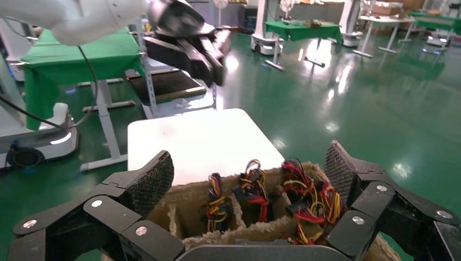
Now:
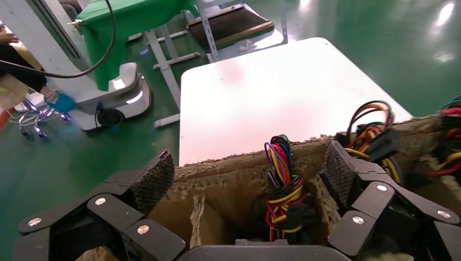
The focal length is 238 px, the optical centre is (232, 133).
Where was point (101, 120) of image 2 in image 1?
[12, 160]
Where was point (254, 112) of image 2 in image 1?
[190, 161]
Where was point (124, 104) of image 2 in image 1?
[46, 144]
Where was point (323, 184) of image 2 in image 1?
[235, 197]
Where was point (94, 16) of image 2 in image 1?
[43, 62]
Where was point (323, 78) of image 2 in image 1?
[241, 140]
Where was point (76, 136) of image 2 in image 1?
out of view
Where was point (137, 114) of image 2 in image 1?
[60, 156]
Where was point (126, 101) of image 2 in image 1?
[51, 142]
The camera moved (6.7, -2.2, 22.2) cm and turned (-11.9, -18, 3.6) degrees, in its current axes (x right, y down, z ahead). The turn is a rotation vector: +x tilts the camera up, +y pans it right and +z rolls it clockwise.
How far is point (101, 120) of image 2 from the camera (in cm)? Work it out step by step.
Same point in image 1: (12, 160)
Lens distortion: small
Corrected for the turn = (12, 160) rotated by (11.9, 18, -3.6) degrees = (123, 119)
Disparity in x = 123 - 101 = 22 px
Pixels from centre = 123 - 232 = -109 px
Depth = (focal length * move right - pixels from centre * move ahead) / disparity = (238 * 6.7 - (-109) * 22.2) / 22 = (1594.6 - (-2419.8)) / 22 = 4014.4 / 22 = 182.5 cm
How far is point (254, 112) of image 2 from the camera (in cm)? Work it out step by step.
Same point in image 1: (190, 161)
Lens distortion: small
Corrected for the turn = (190, 161) rotated by (11.9, 18, -3.6) degrees = (266, 111)
Disparity in x = 266 - 254 = 12 px
Pixels from centre = 266 - 232 = 34 px
Depth = (focal length * move right - pixels from centre * move ahead) / disparity = (238 * 6.7 - 34 * 22.2) / 12 = (1594.6 - 754.8) / 12 = 839.8 / 12 = 70.0 cm
